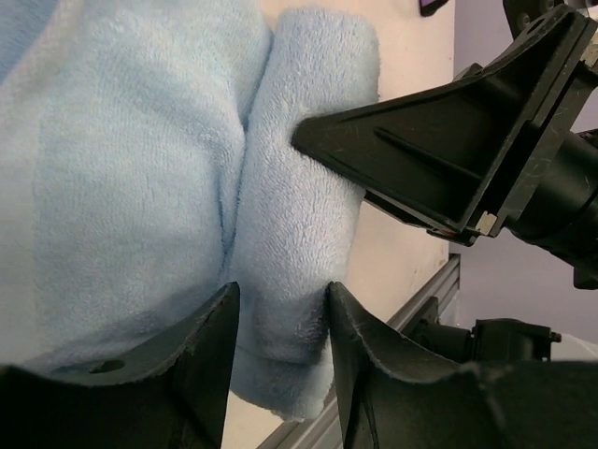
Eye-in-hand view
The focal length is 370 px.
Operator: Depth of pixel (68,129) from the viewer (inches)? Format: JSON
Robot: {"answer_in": 4.1}
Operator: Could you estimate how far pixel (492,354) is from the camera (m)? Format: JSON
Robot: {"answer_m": 0.387}
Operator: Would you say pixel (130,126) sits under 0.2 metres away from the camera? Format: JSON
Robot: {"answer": true}
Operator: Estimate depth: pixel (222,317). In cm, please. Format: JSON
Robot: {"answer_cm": 11.4}
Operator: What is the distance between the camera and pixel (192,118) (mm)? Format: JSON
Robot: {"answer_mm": 133}
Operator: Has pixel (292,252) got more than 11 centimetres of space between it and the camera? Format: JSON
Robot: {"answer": true}
